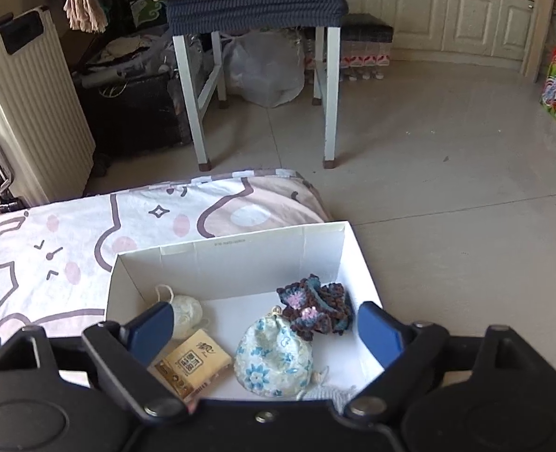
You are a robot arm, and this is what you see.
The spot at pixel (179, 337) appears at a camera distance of 38 centimetres.
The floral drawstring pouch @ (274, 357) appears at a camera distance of 37 centimetres.
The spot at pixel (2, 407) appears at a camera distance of 4 centimetres.
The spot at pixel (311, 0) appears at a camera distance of 59 centimetres.
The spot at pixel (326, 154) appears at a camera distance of 88 centimetres.
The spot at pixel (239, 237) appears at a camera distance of 37 centimetres.
